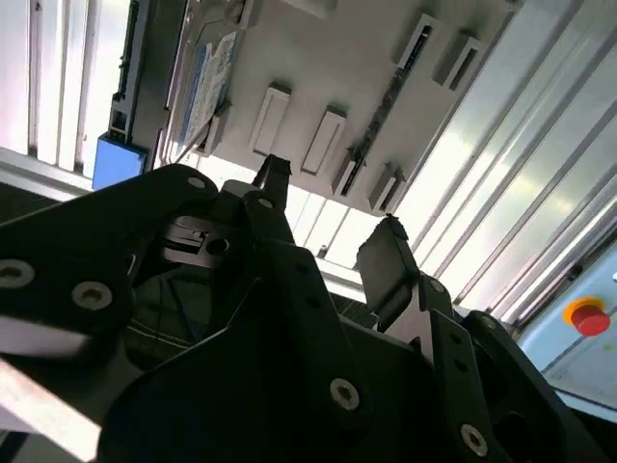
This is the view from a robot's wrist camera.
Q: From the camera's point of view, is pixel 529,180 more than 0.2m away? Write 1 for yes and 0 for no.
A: 1
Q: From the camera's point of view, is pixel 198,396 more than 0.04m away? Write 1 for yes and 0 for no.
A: 1
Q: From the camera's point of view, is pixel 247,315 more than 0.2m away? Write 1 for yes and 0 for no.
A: 0
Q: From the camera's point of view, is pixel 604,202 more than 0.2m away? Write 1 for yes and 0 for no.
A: 1
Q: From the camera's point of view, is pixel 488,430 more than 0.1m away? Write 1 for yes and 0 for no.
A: 0
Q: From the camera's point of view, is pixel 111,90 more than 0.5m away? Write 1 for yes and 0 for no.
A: 0
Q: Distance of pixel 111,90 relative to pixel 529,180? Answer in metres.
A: 0.36m
